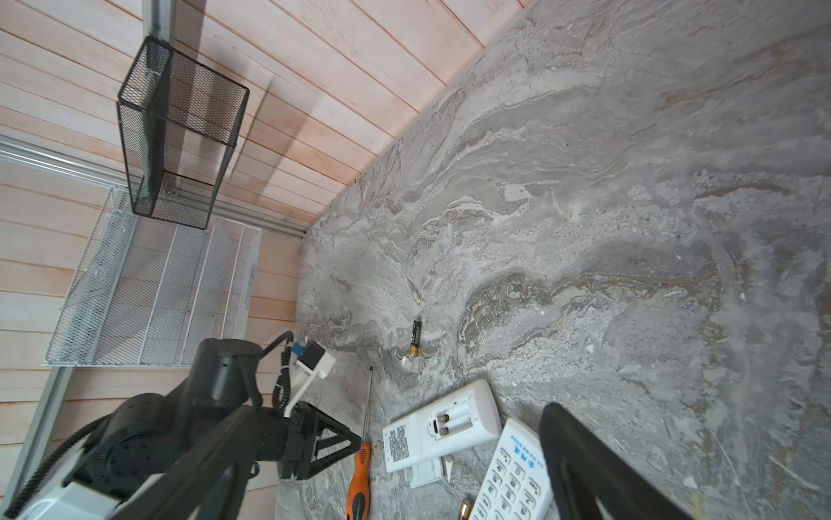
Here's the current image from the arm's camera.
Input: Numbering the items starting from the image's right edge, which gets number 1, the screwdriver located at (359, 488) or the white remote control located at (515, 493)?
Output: The white remote control
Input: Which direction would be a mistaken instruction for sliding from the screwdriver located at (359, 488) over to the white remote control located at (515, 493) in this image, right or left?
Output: Left
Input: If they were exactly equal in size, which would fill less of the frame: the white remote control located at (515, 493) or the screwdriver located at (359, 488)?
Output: The screwdriver
